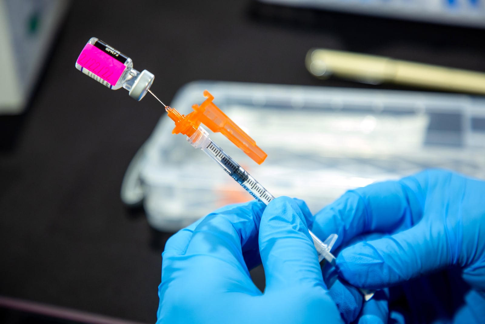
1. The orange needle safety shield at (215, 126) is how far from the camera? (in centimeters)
The orange needle safety shield at (215, 126) is at a depth of 26.6 centimeters.
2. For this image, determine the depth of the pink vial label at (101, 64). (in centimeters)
Along the camera's viewing axis, the pink vial label at (101, 64) is 25.0 centimeters out.
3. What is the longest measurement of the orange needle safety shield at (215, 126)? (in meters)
Physically, the orange needle safety shield at (215, 126) is about 0.050 meters in length.
